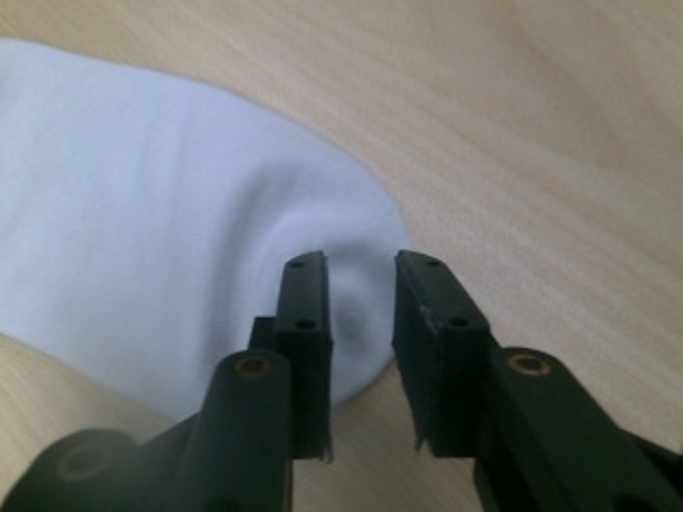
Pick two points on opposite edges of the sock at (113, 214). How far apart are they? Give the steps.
Physical size: about 8.5 cm
Edge pixels: (74, 366), (151, 72)
Size in pixels = sqrt((151 - 74)^2 + (366 - 72)^2) = 304 px
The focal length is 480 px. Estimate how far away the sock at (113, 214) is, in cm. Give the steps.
Depth = focal length * physical size / size in pixels = 480 * 8.5 / 304 = 13.4 cm
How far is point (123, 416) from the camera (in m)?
0.125
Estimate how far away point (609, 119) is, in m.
0.119
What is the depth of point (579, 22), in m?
0.122
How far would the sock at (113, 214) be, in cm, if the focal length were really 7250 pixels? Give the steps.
Depth = focal length * physical size / size in pixels = 7250 * 8.5 / 304 = 202.7 cm
